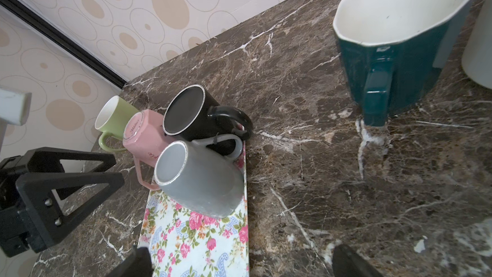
Prompt: how far should the hand go to the side and up or down to be in front of the dark-teal ceramic mug at pixel column 398, row 21
Answer in m. Positive means right and up.
Response: [0.143, 0.107]

Prompt: how far should the hand go to the side and up or down to be in front of the black mug at pixel column 197, row 118
Answer in m. Positive means right and up.
Response: [-0.055, 0.012]

Prompt: Does the pink mug at pixel column 146, row 140 lie closer than 0.4 m to the tips of the claw? Reply YES or NO.
Response: YES

Prompt: What forward advance puts the fingertips level with the green mug at pixel column 117, row 112 in m?
Response: 0.333

Prompt: How far apart are the jaw tips and the floral tray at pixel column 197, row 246 in m?
Response: 0.206

Prompt: Need depth of the dark-teal ceramic mug at pixel column 398, row 21 from the camera. Answer in m.
Response: 0.171

Prompt: sideways offset the green mug at pixel column 117, row 112 vs gripper
Answer in m. Use signs: + is right.
Response: -0.266

Prompt: Please estimate how far the black mug at pixel column 197, row 118 lies ahead of the gripper tips along its pointing axis. Answer in m.
Response: 0.166

